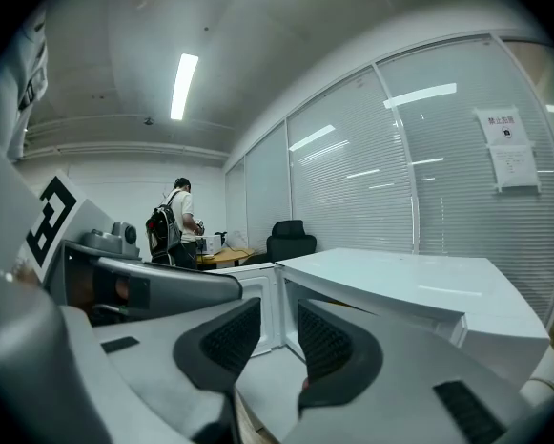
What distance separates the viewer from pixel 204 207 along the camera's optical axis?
2915 mm

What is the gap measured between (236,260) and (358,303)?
5.369 feet

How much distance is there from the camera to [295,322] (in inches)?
13.47

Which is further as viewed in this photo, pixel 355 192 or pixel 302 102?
pixel 302 102

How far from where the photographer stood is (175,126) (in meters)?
2.198

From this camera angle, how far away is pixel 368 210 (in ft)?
2.884

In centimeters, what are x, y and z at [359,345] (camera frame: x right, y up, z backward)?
(3.4, -5.1, -4.3)

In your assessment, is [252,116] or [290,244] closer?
[290,244]

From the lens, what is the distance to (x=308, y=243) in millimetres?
1180

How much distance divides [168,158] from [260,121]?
2161 mm

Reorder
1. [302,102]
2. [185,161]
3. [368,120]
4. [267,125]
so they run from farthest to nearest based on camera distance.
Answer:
[185,161], [267,125], [302,102], [368,120]

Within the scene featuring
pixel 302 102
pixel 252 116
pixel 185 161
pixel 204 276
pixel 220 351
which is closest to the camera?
pixel 220 351

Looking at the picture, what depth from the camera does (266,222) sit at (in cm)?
185.5

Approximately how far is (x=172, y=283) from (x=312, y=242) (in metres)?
1.172

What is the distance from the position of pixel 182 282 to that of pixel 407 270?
31.8cm

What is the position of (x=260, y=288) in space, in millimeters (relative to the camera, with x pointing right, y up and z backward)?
(-38, -153, -311)

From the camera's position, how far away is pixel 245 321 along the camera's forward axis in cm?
8.6

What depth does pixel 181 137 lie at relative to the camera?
7.961ft

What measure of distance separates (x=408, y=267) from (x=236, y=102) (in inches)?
116.80

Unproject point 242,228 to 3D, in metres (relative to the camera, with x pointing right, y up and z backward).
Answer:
(-0.590, -0.114, -2.434)

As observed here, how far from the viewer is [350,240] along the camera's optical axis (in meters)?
0.987

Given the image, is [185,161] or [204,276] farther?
[185,161]

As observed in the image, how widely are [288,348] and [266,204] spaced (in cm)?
163.3
